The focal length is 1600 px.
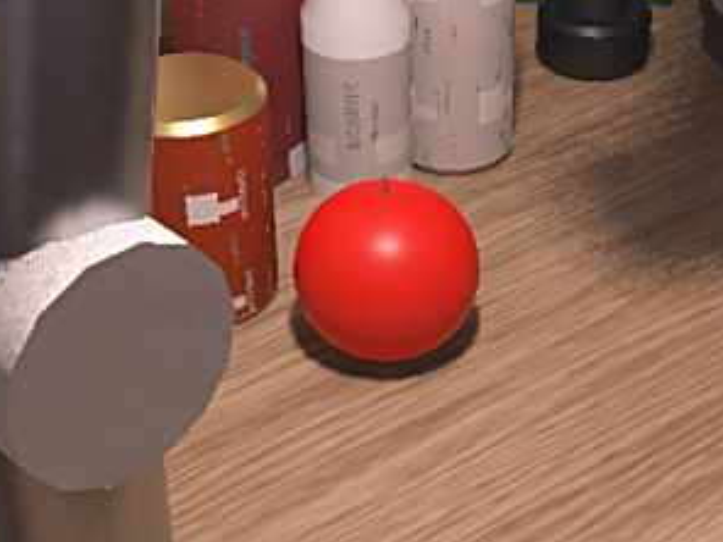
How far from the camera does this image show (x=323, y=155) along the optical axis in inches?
32.09

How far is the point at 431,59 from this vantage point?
2.656 ft

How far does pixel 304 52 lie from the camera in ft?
2.611

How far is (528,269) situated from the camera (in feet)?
2.547

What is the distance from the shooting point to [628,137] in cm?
87.9

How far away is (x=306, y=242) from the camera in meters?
0.694

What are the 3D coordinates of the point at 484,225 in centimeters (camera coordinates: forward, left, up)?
(81.0, -6.3, 2.3)

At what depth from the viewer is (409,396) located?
0.699m

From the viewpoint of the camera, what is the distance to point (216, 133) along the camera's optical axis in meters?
0.683

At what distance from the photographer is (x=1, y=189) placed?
38.7 centimetres
